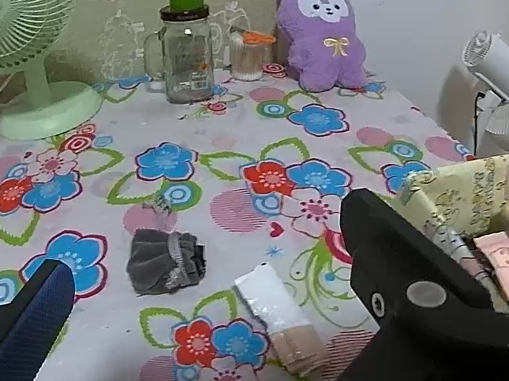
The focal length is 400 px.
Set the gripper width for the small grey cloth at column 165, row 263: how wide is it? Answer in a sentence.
It measures about 60mm.
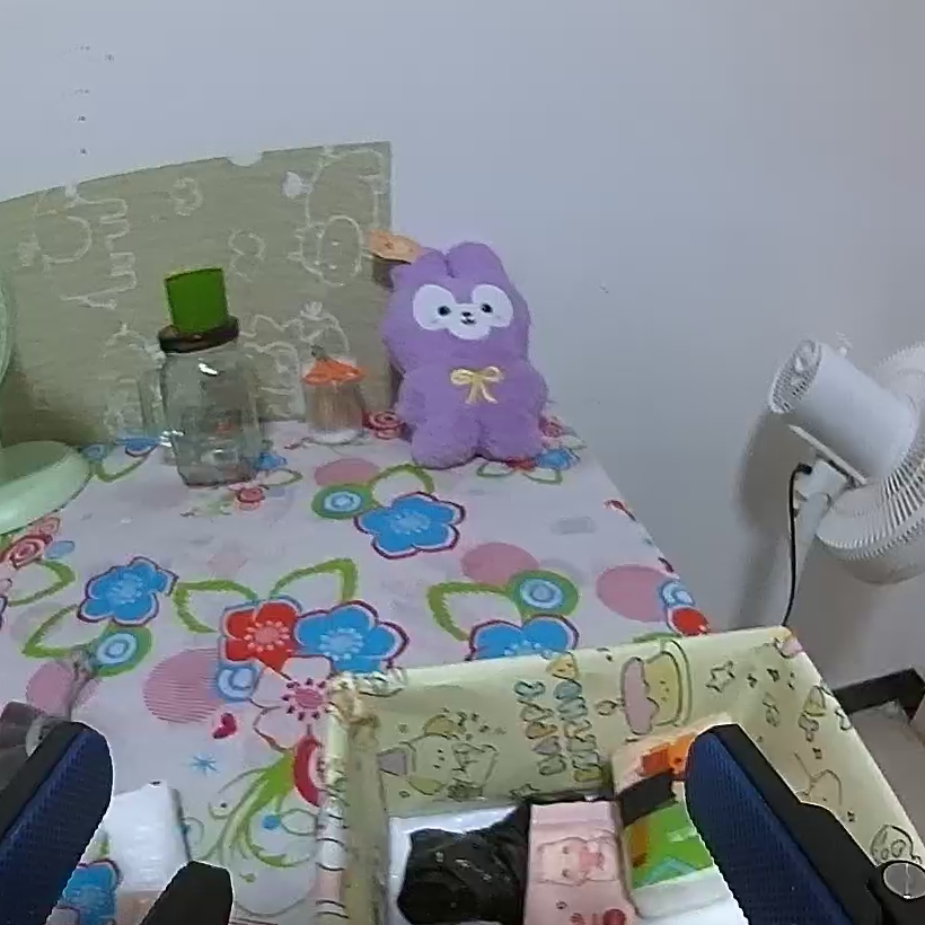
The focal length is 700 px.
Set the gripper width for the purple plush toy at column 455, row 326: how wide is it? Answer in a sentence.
It measures about 118mm.
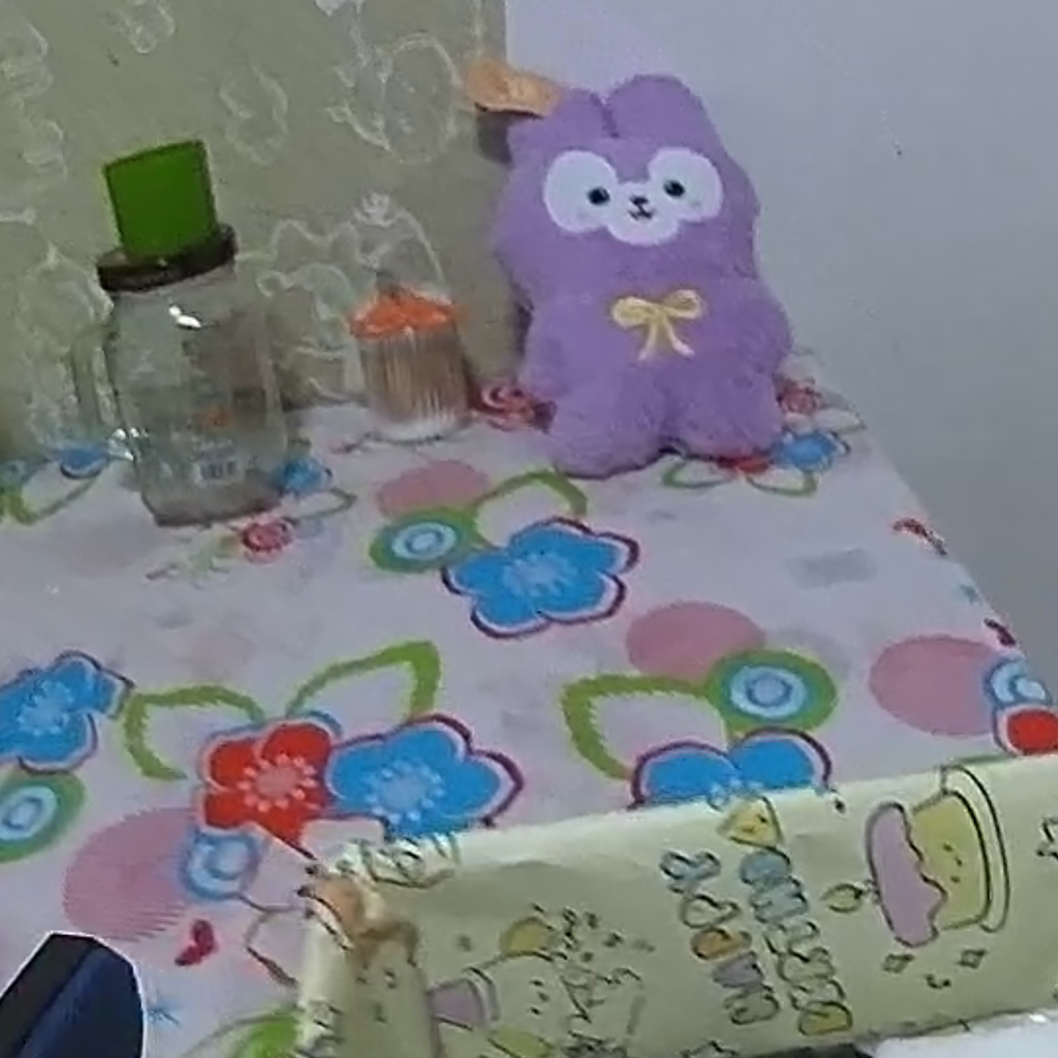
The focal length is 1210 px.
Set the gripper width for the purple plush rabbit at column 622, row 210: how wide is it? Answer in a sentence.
It measures about 119mm.
